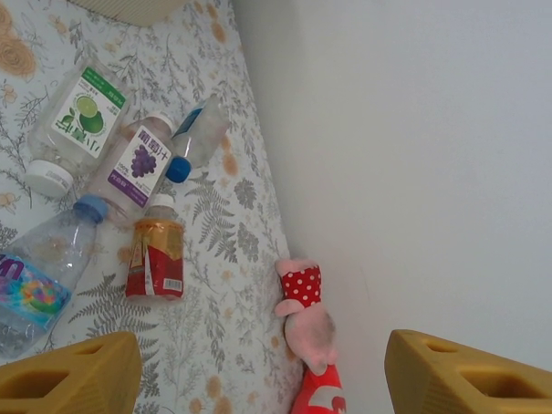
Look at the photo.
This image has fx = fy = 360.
the loose plastic bottles separation from fingertips: 0.33 m
